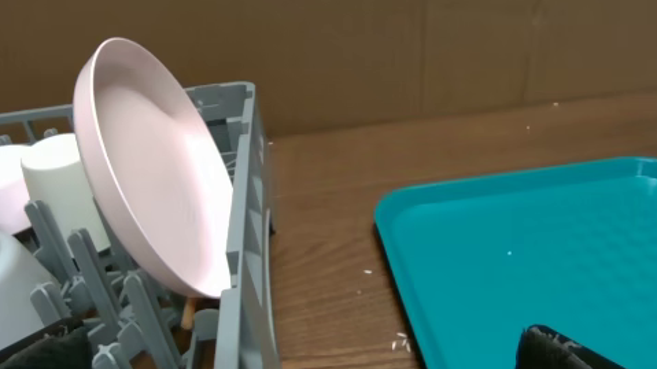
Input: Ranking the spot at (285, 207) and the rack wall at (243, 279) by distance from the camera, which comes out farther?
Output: the spot at (285, 207)
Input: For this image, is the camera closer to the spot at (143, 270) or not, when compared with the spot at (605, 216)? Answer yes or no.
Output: yes
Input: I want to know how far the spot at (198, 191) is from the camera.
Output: 33.5 cm
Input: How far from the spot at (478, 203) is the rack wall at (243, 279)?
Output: 28.4 cm
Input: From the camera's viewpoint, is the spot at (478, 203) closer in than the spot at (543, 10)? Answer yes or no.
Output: yes
